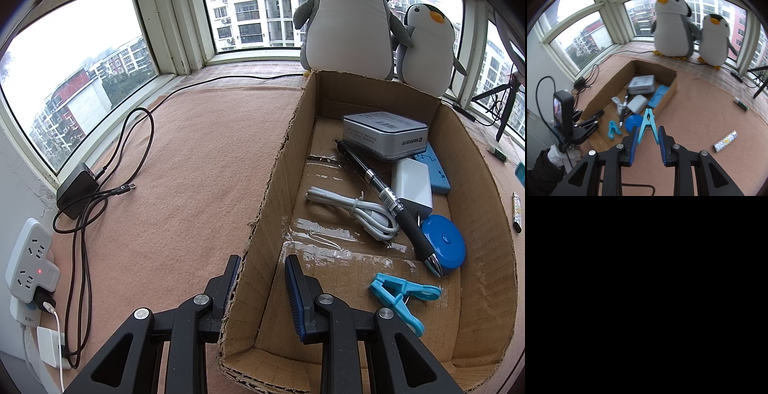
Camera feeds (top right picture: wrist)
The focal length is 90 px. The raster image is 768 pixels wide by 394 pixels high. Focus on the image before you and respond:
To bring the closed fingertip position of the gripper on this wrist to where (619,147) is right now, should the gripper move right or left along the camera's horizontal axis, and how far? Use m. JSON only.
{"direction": "left", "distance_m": 0.027}

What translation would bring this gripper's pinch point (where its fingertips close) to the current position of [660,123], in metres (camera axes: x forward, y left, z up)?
(0.100, -0.030, -0.011)

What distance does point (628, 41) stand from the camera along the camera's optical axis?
0.534 meters

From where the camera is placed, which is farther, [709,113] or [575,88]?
[575,88]

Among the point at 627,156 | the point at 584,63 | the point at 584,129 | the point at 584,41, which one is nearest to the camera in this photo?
the point at 627,156

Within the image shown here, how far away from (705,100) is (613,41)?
0.675 meters

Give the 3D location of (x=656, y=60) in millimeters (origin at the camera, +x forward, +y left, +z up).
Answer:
(361, -35, 186)

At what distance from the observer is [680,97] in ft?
0.830

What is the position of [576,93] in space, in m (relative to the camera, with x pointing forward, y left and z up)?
(0.351, 0.350, 0.053)

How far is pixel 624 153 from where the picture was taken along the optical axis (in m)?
0.072

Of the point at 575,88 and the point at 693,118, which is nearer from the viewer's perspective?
the point at 693,118

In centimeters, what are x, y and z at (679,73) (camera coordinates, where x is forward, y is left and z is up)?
(29.7, -10.8, 10.9)

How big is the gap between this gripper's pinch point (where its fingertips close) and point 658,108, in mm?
81

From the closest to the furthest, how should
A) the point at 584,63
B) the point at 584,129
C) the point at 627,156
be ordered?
1. the point at 627,156
2. the point at 584,129
3. the point at 584,63

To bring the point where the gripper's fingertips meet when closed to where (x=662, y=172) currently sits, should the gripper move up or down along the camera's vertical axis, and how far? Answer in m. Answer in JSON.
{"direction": "down", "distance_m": 0.119}

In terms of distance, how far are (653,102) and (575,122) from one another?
23.8 centimetres

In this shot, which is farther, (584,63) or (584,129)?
(584,63)

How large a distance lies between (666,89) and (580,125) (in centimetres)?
25.4

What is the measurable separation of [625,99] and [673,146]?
0.208 metres

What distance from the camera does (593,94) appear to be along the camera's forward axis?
34.2cm

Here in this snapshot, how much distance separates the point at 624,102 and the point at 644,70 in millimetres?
128

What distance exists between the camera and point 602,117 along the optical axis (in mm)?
270

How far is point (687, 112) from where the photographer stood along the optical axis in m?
0.227

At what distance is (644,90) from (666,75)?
0.077 metres

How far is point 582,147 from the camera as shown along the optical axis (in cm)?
23.6

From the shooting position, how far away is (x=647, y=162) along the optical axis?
189 mm

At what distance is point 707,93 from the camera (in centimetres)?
24.0
